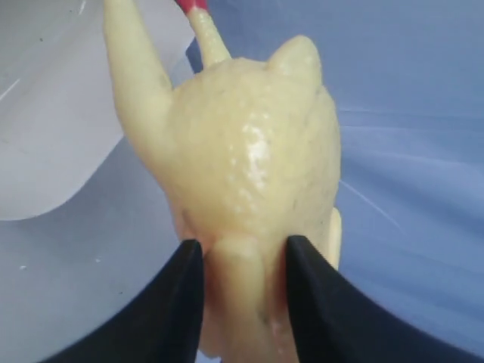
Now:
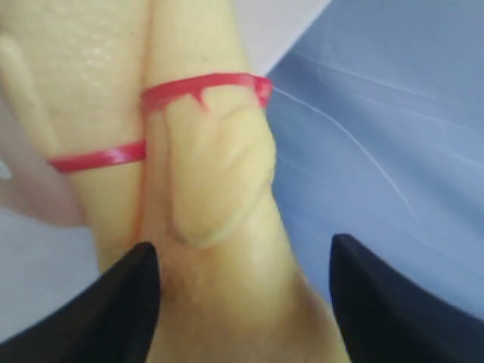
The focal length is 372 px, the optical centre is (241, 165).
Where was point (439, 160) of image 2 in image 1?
[391, 173]
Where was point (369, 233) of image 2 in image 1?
[363, 263]
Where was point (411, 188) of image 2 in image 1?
[380, 207]
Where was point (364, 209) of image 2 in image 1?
[350, 238]
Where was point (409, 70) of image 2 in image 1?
[336, 100]
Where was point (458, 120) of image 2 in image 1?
[390, 132]
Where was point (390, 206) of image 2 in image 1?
[370, 230]
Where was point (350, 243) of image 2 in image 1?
on the gripper
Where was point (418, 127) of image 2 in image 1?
[362, 147]
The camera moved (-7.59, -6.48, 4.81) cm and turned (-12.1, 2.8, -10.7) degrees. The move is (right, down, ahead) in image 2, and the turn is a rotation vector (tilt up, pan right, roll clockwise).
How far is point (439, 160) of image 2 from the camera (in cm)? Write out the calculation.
Match in image 1: (391, 173)
Lens distortion: small
Corrected for the turn = (391, 173) rotated by (12.1, -2.8, 10.7) degrees = (375, 121)
Parallax in x = 375 - 439 = -64 px
Pixels from centre = 375 - 241 = 134 px
Depth = (focal length · move right - pixels from centre · move ahead) / parallax = (372 · (-7.59) - 134 · 4.81) / (-64) = (-2823.48 - 644.54) / (-64) = -3468.02 / (-64) = 54.2 cm
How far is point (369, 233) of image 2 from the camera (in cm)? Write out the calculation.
Match in image 1: (363, 263)
Lens distortion: small
Corrected for the turn = (363, 263) rotated by (12.1, -2.8, 10.7) degrees = (327, 200)
Parallax in x = 327 - 369 = -42 px
Pixels from centre = 327 - 241 = 86 px
Depth = (focal length · move right - pixels from centre · move ahead) / parallax = (372 · (-7.59) - 86 · 4.81) / (-42) = (-2823.48 - 413.66) / (-42) = -3237.14 / (-42) = 77.1 cm
